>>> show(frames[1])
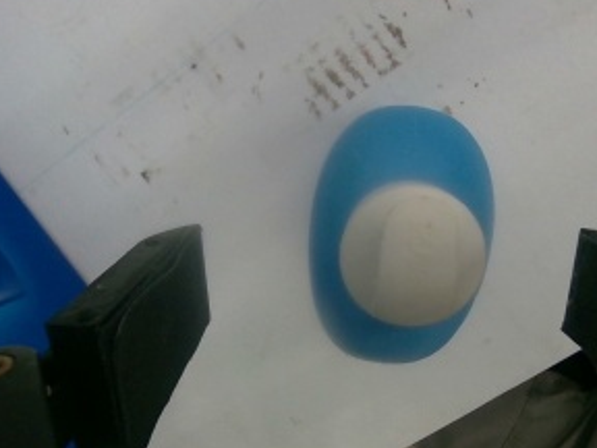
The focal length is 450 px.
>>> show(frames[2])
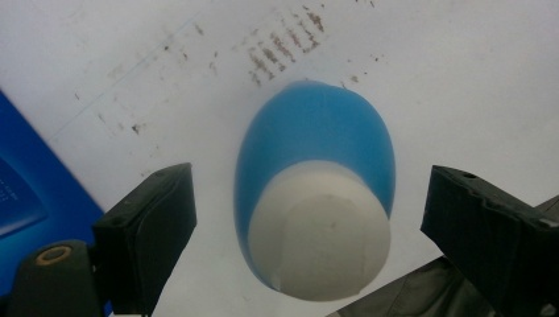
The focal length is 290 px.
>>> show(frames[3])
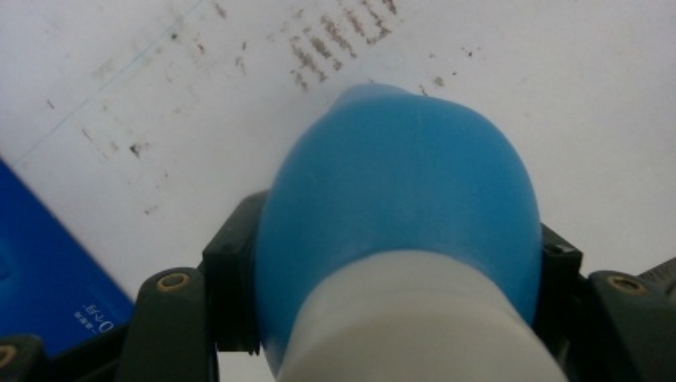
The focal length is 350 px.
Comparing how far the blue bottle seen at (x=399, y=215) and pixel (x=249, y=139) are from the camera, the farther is pixel (x=249, y=139).
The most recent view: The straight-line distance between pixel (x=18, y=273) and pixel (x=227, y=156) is 137 mm.
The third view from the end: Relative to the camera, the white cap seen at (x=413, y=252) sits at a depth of 90 mm.
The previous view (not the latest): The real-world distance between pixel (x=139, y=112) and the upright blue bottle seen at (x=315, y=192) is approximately 241 mm.
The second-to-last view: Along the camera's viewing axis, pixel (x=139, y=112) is 253 mm out.
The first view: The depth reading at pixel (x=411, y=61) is 265 mm.
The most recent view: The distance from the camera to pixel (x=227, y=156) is 222 mm.
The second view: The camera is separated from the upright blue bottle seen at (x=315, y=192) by 56 mm.
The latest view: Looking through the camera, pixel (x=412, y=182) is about 70 mm away.
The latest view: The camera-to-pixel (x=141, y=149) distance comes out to 223 mm.
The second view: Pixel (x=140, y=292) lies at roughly 68 mm from the camera.
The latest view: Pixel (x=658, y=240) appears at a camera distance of 223 mm.
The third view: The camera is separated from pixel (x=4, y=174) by 224 mm.
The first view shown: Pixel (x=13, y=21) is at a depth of 293 mm.
